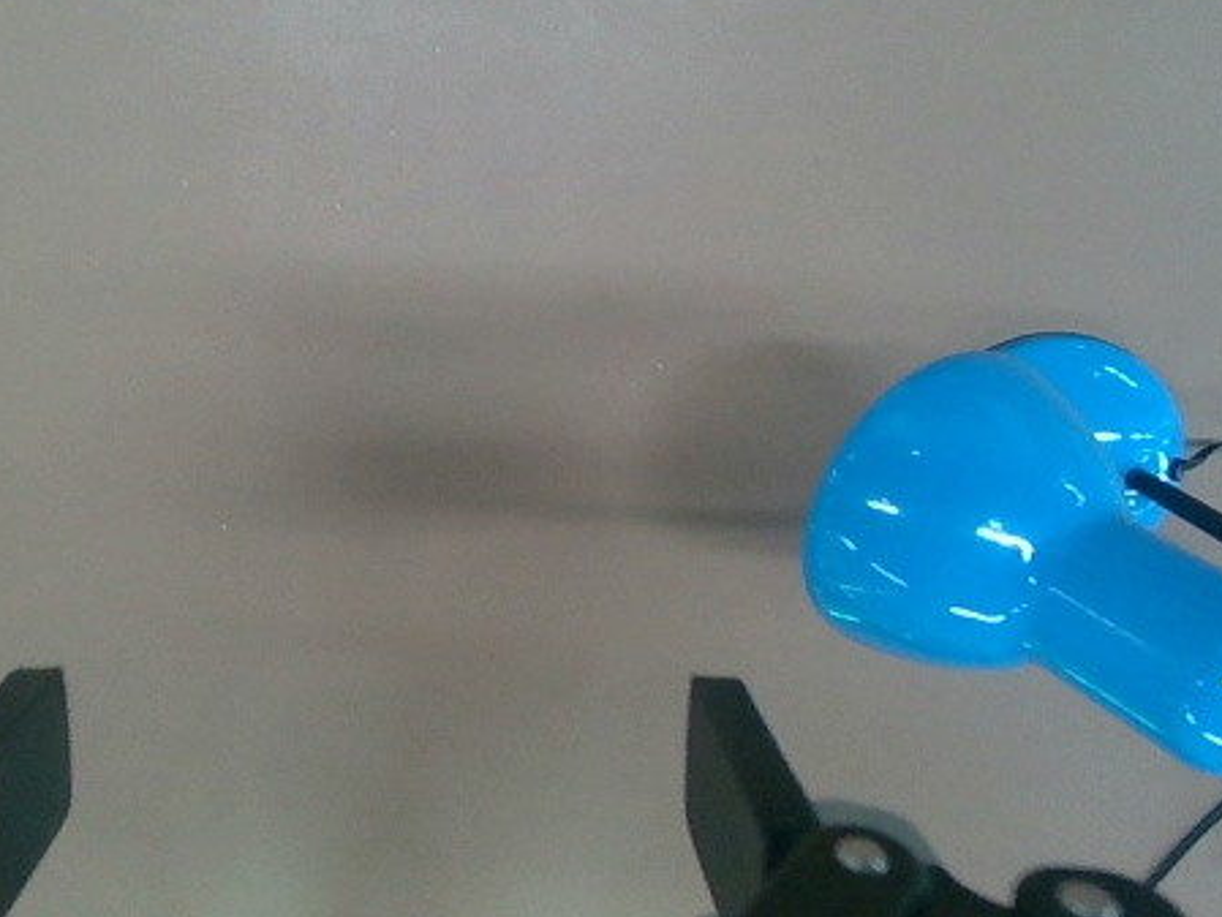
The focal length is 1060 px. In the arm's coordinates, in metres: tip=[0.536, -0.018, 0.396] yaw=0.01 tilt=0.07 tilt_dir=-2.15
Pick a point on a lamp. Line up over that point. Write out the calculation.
Lamp: at (992, 502)
Where the gripper would land: (460, 296)
Offset right in the image ≈ 0.171 m
Offset up in the image ≈ -0.028 m
Image right, in the arm's axes = (cos(yaw), sin(yaw)) = (cos(0.01), sin(0.01)) = (1.000, 0.010)
Image up, in the arm's axes = (-sin(yaw), cos(yaw)) = (-0.010, 1.000)
Move = offset right × image right + offset up × image up = 0.171 × (1.000, 0.010) + (-0.028) × (-0.010, 1.000) = (0.171, -0.026) m
New position = tip + move = (0.536, -0.018) + (0.171, -0.026) = (0.707, -0.044) m
Length of the move = √(0.171² + (-0.026)²) = 0.173 m
Lined up to begin with (within 0.02 m)? 0.173 ≥ 0.02, so no
